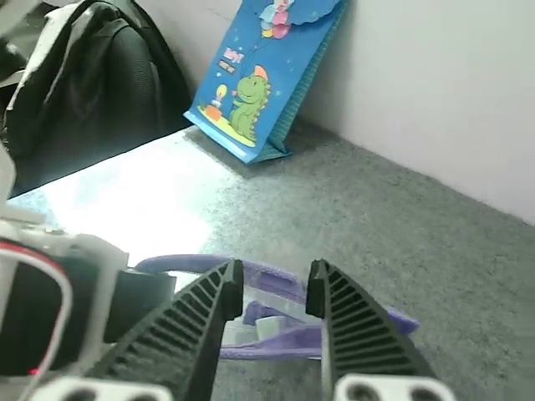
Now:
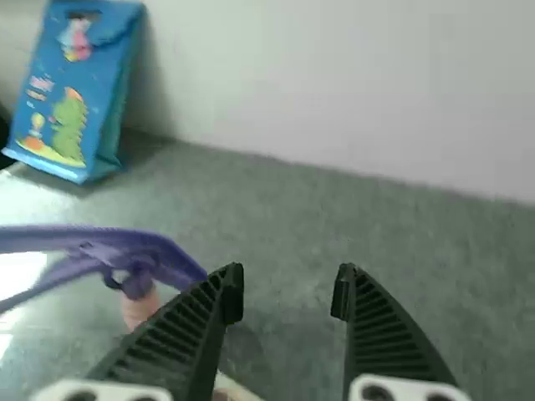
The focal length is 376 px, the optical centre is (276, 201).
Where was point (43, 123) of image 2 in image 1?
[226, 94]
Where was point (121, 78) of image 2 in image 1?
[312, 66]
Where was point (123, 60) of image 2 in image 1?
[319, 47]
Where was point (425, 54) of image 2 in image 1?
out of view
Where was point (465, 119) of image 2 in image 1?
out of view
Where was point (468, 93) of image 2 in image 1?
out of view
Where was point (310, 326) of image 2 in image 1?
out of view
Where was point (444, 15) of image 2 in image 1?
out of view
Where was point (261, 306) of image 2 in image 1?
hidden
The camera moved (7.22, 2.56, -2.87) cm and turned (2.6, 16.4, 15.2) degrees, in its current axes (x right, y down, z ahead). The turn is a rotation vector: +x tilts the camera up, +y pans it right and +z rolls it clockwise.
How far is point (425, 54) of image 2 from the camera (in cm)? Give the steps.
Same point in image 1: out of view, so can't triangulate
Depth ≈ 38.2 cm
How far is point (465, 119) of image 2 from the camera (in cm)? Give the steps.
Same point in image 1: out of view, so can't triangulate
Depth ≈ 40.1 cm
